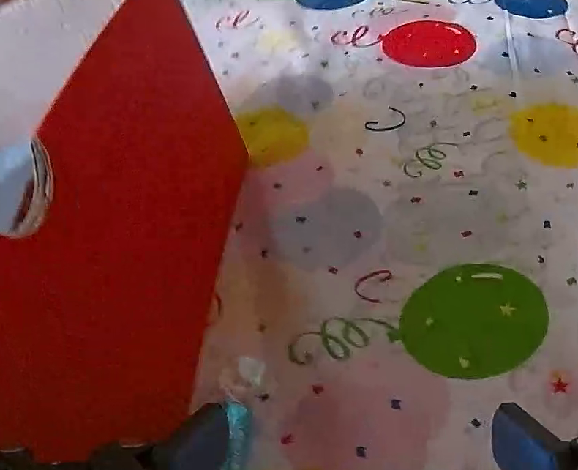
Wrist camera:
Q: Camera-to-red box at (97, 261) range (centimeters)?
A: It's 14.9 cm away.
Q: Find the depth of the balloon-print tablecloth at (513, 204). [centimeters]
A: 20.5 cm, roughly.
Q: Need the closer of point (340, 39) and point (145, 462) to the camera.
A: Should be point (145, 462).
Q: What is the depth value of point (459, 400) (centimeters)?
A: I'd estimate 16.6 cm.
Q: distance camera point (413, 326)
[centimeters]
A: About 18.6 cm.
